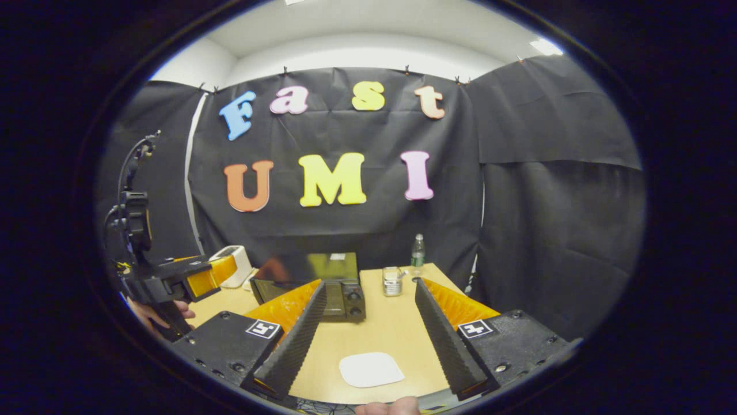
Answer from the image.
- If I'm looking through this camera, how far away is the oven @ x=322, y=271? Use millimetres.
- 526 mm, roughly.
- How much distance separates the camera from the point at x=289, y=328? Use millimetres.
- Somewhere near 72 mm.
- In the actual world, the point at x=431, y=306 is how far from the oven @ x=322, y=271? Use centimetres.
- Estimated: 48.4 cm.
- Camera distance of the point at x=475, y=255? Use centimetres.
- Approximately 108.3 cm.
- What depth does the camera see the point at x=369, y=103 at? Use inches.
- 36.9 in or so.
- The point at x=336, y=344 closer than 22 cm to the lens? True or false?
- false
